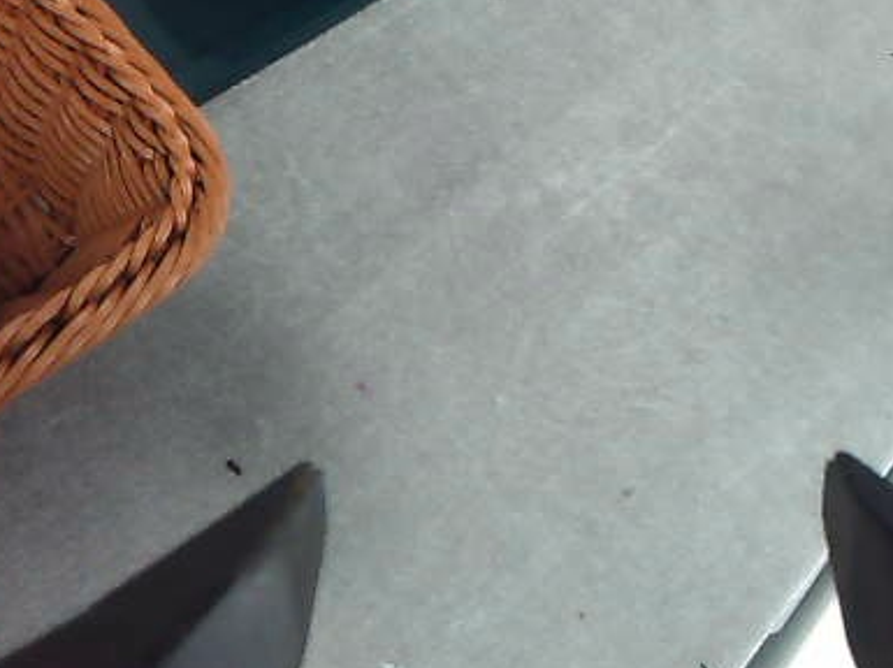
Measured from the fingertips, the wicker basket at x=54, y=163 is 0.231 meters away.
